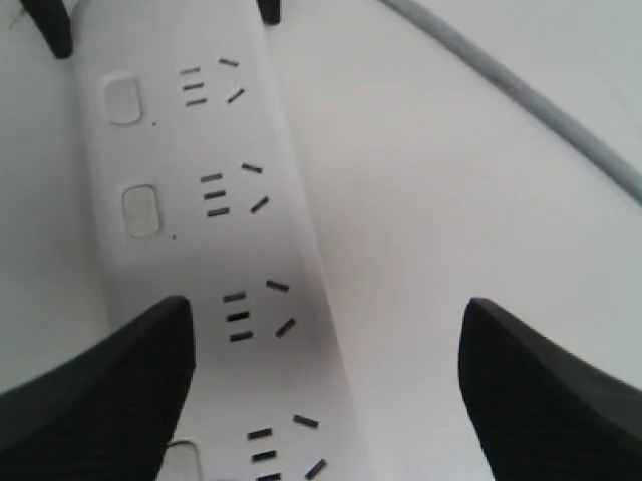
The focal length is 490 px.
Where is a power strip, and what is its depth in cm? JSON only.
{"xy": [202, 212], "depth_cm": 16.8}
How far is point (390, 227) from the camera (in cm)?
19.2
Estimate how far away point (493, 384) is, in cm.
10.2
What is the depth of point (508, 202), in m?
0.194
